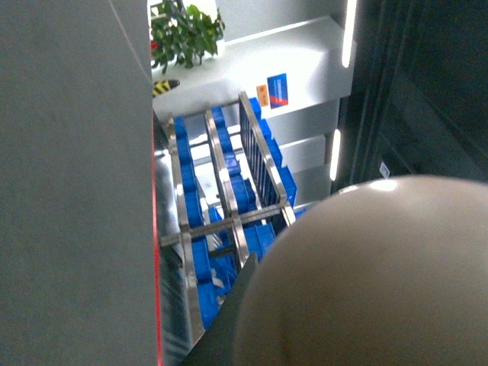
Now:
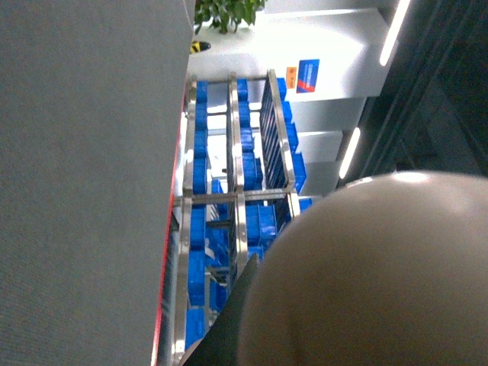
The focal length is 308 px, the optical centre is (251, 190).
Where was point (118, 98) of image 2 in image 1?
[80, 181]
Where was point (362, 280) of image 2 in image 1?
on the gripper
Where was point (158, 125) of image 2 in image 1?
[128, 187]
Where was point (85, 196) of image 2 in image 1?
[60, 284]
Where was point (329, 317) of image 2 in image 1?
on the gripper
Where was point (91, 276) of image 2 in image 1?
[78, 355]
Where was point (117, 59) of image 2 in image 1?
[72, 146]
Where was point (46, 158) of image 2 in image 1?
[14, 265]
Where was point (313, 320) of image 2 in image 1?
on the gripper
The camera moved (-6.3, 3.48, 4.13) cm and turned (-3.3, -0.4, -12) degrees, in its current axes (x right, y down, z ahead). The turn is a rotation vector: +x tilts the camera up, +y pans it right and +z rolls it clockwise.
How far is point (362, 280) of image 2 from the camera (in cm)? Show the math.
In image 1: it moves with the camera, so can't triangulate
Estimated depth: about 6.4 cm
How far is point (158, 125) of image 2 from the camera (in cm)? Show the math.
In image 1: (128, 187)
Lens distortion: small
With the camera's turn undone = (128, 187) rotated by (3.3, 0.4, 12) degrees = (135, 144)
Disparity in x = 135 - 158 = -23 px
Pixels from centre = 135 - 251 = -116 px
Depth = (focal length * move right - pixels from centre * move ahead) / disparity = (308 * (-6.3) - (-116) * 4.13) / (-23) = (-1940.4 - (-479.08)) / (-23) = -1461.32 / (-23) = 63.5 cm
